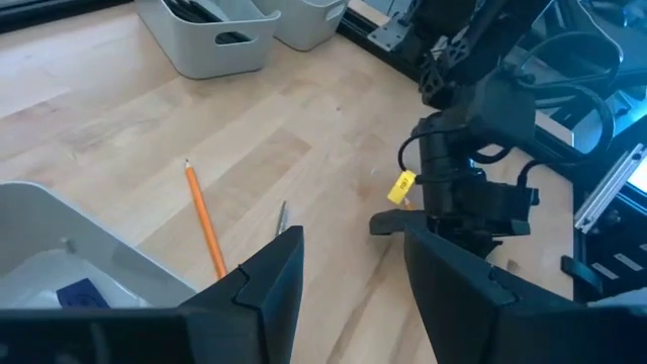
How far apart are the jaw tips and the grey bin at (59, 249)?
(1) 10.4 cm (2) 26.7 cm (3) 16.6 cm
(2)

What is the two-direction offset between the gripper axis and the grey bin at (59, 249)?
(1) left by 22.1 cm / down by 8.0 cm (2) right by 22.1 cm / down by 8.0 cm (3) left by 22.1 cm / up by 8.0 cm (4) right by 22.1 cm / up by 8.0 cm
(1)

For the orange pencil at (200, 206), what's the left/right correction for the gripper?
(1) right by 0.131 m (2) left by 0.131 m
(2)

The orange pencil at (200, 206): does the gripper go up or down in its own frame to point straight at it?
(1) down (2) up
(1)

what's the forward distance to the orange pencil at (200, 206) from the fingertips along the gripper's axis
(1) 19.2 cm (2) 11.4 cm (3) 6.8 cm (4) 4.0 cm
(1)

